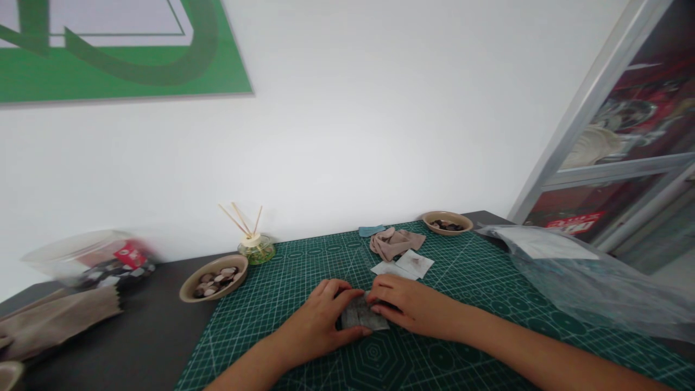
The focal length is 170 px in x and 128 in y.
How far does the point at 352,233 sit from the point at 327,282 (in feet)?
0.664

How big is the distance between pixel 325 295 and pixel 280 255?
0.194 metres

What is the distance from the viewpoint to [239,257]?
36.2 centimetres

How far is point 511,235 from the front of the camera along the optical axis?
14.93 inches

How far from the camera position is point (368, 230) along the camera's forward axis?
0.476 metres

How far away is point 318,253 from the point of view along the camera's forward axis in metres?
0.411

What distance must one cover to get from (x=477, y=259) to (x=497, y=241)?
0.099m

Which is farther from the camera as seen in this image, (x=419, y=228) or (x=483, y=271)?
(x=419, y=228)

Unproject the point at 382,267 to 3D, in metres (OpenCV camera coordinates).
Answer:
(0.080, 0.199, 0.354)

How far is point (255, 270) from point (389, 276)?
291mm

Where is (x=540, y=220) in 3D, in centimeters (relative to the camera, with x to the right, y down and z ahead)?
(93.0, 15.4, 80.0)

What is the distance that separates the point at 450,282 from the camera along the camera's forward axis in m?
0.311

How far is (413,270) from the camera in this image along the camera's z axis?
0.341 meters

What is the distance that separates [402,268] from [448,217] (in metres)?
0.227

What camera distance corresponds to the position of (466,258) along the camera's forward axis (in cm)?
36.2

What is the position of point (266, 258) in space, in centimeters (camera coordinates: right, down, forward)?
(-18.4, 19.3, 39.6)

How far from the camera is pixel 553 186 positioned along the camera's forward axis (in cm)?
54.3

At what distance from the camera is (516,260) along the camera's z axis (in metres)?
0.336

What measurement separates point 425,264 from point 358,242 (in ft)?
0.540
